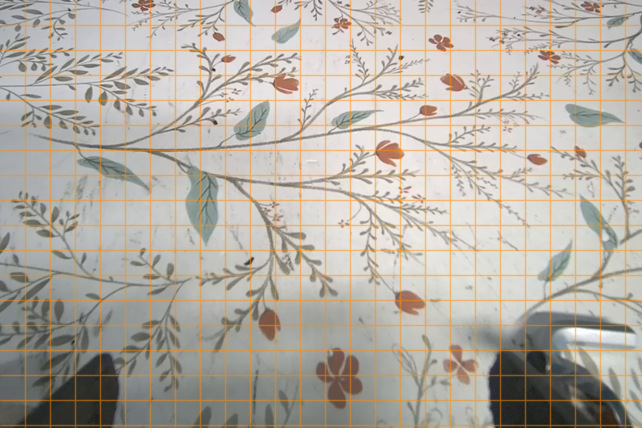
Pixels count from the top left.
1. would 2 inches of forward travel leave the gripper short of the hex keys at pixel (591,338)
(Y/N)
N.
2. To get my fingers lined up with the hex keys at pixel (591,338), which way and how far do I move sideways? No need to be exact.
4 inches to the right.
